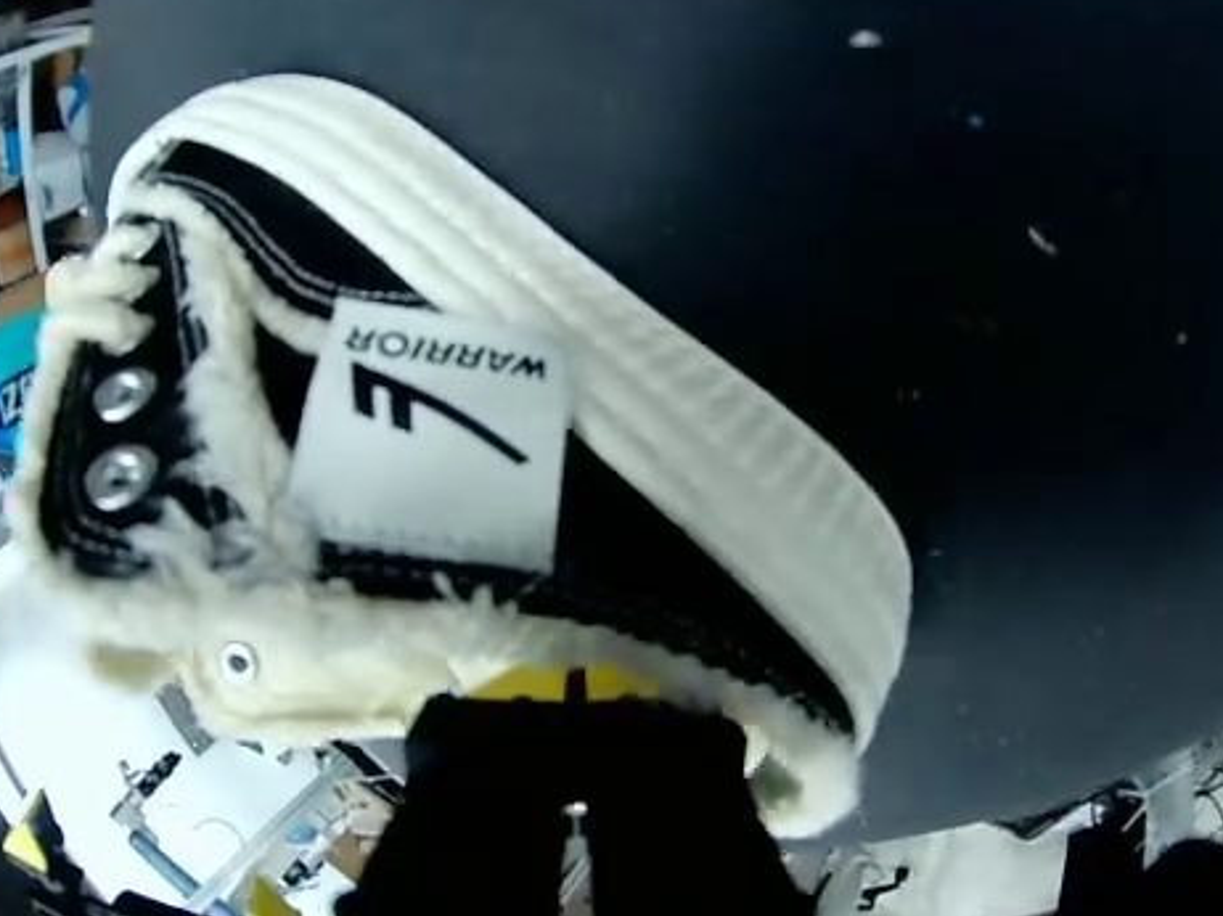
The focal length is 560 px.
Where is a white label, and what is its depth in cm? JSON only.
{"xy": [435, 414], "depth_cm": 7.4}
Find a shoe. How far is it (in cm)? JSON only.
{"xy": [223, 504], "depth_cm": 6.0}
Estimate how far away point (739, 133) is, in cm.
7.8
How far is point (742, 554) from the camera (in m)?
0.08
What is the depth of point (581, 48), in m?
0.08
